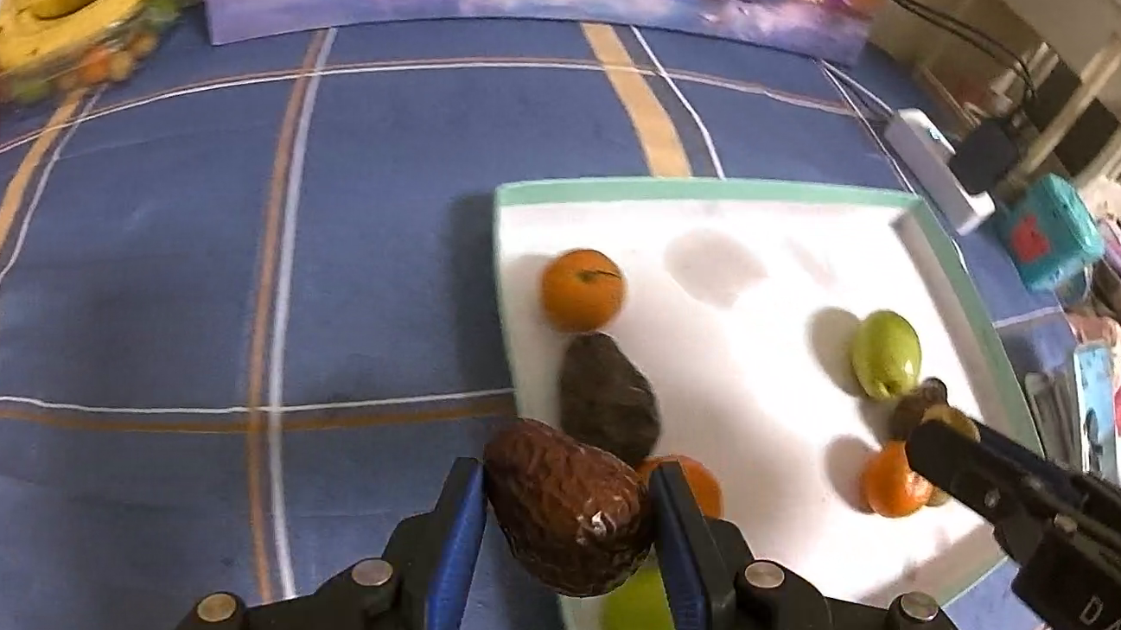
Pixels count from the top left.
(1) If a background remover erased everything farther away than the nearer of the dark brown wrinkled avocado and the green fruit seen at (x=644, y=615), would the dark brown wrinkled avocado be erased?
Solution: no
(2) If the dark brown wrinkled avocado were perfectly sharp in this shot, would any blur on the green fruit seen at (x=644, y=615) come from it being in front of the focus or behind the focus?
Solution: behind the focus
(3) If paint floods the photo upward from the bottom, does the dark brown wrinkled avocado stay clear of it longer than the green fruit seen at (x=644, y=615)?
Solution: yes
